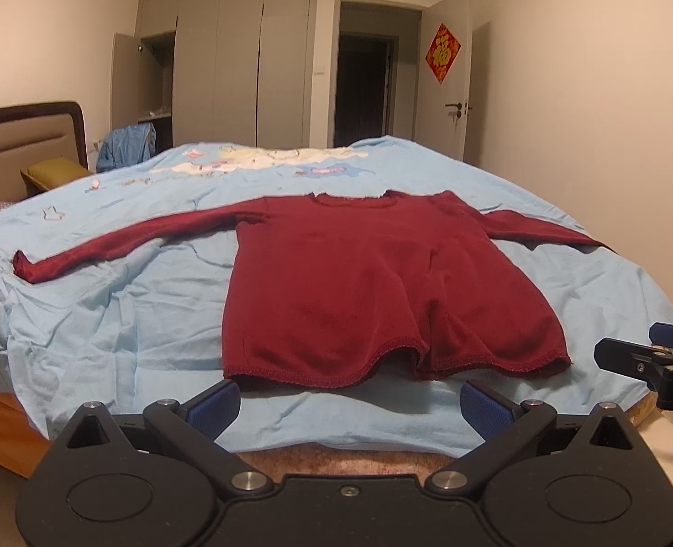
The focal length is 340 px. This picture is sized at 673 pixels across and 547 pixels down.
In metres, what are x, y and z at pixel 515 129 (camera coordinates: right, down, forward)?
(1.255, -1.055, 2.041)

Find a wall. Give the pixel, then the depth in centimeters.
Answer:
(597, 121), 127.2 centimeters

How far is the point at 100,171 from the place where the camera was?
87.47 inches

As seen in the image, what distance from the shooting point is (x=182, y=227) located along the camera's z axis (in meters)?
0.483

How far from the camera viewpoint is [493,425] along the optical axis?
102mm

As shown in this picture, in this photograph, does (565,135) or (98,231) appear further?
(565,135)

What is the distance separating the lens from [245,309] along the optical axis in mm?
319

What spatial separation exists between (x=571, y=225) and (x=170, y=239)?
80.4 cm

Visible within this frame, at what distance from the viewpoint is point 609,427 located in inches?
2.66

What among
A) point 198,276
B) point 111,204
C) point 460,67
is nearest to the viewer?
point 198,276

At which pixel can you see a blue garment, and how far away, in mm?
(127,142), 2256 mm

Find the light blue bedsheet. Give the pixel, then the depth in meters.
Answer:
[118,313], 0.307 meters

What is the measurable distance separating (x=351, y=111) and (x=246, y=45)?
2.000m

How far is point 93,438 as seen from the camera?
7.2 centimetres

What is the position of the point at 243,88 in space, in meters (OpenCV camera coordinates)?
(-0.833, -1.644, 2.640)

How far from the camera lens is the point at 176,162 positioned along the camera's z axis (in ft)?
4.670

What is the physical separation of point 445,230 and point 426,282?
0.188 meters

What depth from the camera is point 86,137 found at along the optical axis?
2002 mm

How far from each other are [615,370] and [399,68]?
175.57 inches

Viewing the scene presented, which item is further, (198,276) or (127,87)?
(127,87)
